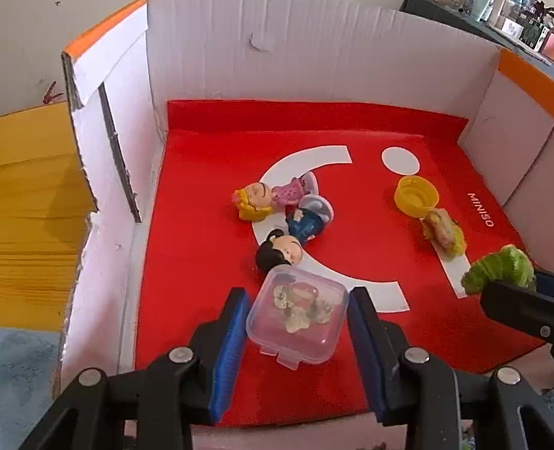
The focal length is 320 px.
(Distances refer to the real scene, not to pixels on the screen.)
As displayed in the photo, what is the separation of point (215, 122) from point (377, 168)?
0.409ft

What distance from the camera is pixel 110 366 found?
111 mm

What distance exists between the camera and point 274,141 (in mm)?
228

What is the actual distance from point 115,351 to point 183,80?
0.567 feet

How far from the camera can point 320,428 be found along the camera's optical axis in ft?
0.351

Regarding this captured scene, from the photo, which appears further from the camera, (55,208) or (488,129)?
(488,129)

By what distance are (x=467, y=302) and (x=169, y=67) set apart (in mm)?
238

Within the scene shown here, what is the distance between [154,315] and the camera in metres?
0.139

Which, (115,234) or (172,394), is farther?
(115,234)

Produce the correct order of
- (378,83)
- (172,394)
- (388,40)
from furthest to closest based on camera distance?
(378,83), (388,40), (172,394)

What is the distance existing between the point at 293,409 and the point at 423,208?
0.144m

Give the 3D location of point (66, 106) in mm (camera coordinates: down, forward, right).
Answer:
(-121, 262, -223)

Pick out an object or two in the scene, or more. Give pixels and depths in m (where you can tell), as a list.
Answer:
- yellowish toy (442,232): 0.166 m
- yellow cap (417,196): 0.196 m
- small clear plastic box (300,315)
- red-floored cardboard box (195,250): 0.165 m

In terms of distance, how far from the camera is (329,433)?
0.325ft

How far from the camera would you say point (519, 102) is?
17.8 centimetres

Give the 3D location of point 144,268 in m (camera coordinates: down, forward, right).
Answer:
(0.023, 0.155, -0.070)

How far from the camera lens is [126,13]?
0.120 m

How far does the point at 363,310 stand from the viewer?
0.099 m
